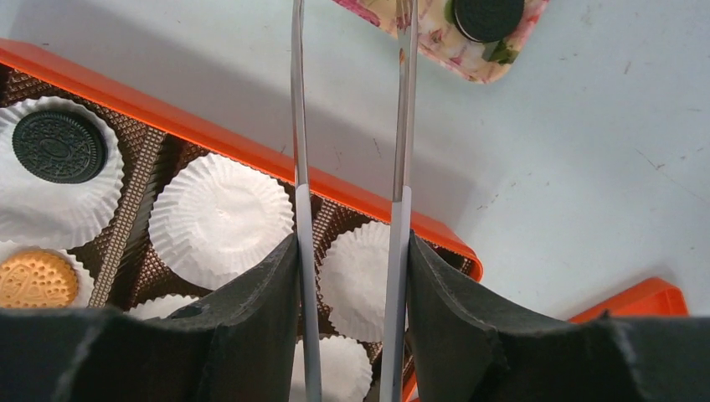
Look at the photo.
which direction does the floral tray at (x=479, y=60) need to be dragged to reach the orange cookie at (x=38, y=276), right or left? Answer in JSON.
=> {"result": "left"}
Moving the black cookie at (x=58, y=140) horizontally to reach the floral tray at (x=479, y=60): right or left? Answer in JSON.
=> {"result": "right"}
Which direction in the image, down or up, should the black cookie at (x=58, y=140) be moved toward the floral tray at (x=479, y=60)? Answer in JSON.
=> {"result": "up"}
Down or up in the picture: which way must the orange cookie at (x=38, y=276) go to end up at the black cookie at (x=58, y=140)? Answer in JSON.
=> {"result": "up"}
